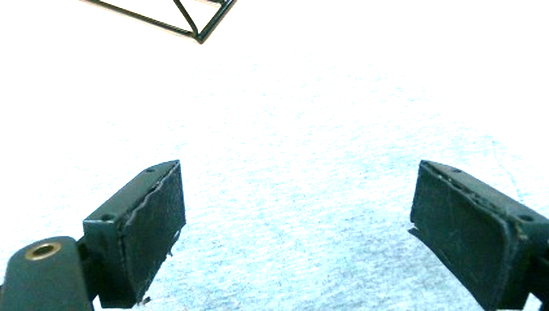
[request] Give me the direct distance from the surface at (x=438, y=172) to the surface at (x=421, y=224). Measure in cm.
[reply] Around 2.0 cm, point to point.
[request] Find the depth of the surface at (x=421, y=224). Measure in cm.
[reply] 9.2 cm from the camera.
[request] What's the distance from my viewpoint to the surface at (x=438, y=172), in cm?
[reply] Maybe 8.4 cm.
